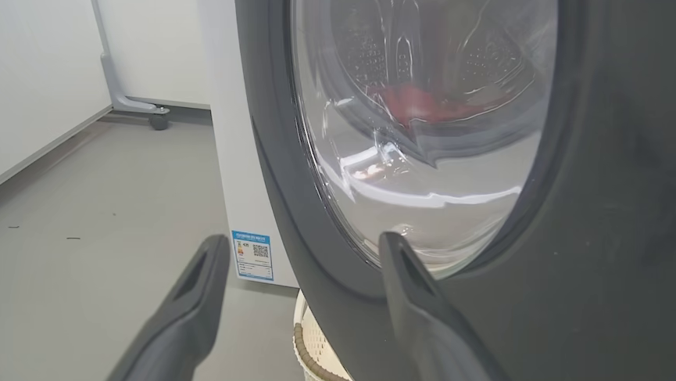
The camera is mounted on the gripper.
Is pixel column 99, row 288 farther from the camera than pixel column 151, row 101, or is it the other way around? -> Pixel column 151, row 101 is the more distant one.
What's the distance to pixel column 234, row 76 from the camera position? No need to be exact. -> The depth is 18 inches.
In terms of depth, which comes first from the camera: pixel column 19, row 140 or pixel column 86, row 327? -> That's pixel column 86, row 327.
